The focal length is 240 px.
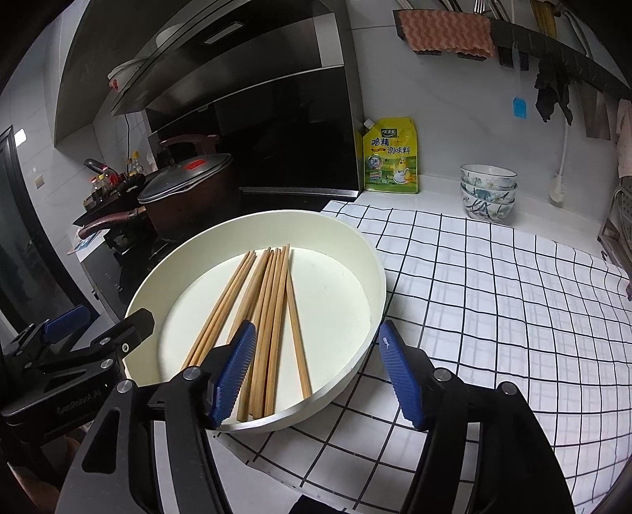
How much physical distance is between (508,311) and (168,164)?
43.28 inches

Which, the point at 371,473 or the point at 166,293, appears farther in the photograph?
the point at 166,293

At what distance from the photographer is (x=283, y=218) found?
33.0 centimetres

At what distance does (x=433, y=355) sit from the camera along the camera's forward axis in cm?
21.7

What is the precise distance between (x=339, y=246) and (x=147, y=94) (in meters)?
0.876

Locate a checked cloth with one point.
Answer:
(493, 308)

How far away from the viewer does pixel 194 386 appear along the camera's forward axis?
66 millimetres

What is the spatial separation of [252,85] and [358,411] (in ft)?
2.133

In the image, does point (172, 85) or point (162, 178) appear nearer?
point (162, 178)

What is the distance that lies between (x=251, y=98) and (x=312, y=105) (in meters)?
0.168

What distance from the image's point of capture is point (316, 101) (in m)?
0.416

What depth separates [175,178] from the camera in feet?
1.017

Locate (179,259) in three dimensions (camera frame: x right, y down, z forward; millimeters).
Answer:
(-194, -15, 303)

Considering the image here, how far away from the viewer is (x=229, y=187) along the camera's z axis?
0.378 meters

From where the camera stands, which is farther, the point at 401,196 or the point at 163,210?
the point at 401,196

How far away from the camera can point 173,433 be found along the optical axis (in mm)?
45

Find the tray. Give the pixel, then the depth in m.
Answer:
(355, 241), 0.265 m

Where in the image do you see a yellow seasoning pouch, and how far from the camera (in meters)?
(390,156), 0.479 meters

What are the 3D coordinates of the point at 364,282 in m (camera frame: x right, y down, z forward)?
(0.052, 0.014, 0.263)

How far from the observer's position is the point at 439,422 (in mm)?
50
